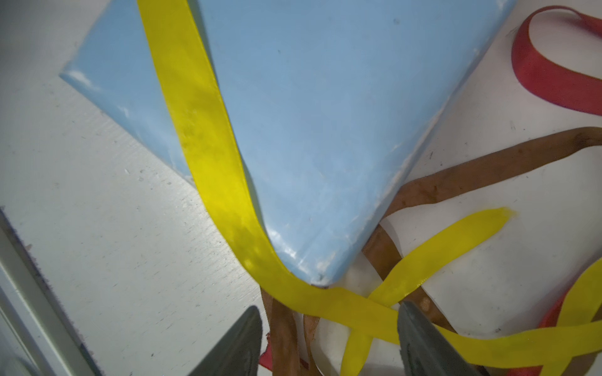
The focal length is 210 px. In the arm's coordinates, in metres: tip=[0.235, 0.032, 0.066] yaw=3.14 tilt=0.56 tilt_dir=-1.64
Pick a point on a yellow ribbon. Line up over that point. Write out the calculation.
Yellow ribbon: pixel (182, 67)
Going straight down, the gripper lands at: (307, 272)
Offset right in the image: about -0.055 m
Offset up in the image: about 0.099 m
Image right, in the arm's axes = (cos(yaw), sin(yaw)) = (cos(3.14), sin(3.14)) = (-1.000, 0.002)
Image up, in the arm's axes = (-sin(yaw), cos(yaw)) = (-0.002, -1.000)
Move = offset right * image right + offset up * image up = -0.055 * (-1.000, 0.002) + 0.099 * (-0.002, -1.000) = (0.055, -0.099) m
Goal = tip + move = (0.235, 0.032) + (0.055, -0.099) = (0.290, -0.067) m
Distance to move = sqrt(0.055^2 + (-0.099)^2) = 0.113 m
Lined up already (within 0.02 m)? 0.113 >= 0.02, so no
